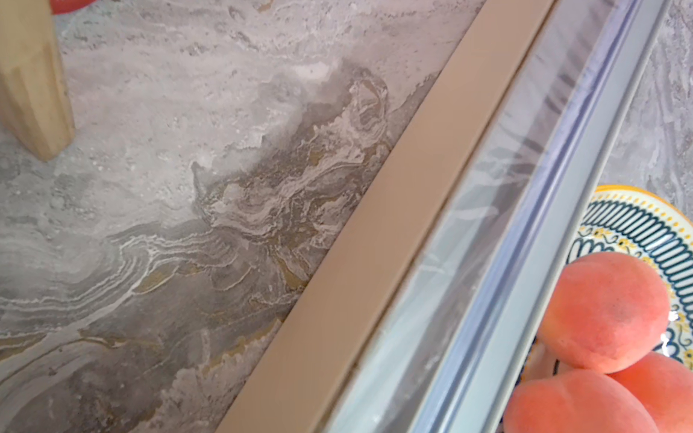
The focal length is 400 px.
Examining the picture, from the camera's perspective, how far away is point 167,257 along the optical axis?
5.38 inches

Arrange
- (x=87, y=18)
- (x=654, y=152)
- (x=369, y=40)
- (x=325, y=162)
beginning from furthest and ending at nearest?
1. (x=654, y=152)
2. (x=369, y=40)
3. (x=325, y=162)
4. (x=87, y=18)

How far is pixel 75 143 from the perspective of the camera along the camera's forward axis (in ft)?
0.416

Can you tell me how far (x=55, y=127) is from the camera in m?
0.107

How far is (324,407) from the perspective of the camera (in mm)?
100

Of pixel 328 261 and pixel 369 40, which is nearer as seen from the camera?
pixel 328 261

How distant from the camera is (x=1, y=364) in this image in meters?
0.105

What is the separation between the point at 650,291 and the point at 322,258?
5.16 inches

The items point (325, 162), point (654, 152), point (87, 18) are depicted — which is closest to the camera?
point (87, 18)

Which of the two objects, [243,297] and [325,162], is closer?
[243,297]

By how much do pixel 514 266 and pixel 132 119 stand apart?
134 millimetres

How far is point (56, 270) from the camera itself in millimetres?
117

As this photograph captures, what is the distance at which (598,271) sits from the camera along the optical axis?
0.190m

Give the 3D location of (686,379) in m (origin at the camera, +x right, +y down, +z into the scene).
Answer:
(0.143, 0.067, 0.199)

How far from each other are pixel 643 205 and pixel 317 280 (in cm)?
17.4

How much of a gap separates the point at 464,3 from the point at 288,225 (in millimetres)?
156

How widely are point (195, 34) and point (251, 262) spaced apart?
86 mm

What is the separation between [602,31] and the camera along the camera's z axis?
0.569 feet

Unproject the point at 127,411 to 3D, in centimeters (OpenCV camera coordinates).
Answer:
(-7.3, 6.1, 12.1)

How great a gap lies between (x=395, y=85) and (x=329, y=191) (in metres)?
0.062

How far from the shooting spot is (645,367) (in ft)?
0.656

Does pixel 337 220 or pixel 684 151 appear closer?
pixel 337 220

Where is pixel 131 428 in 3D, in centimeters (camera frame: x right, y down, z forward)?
(-7.2, 6.7, 12.1)
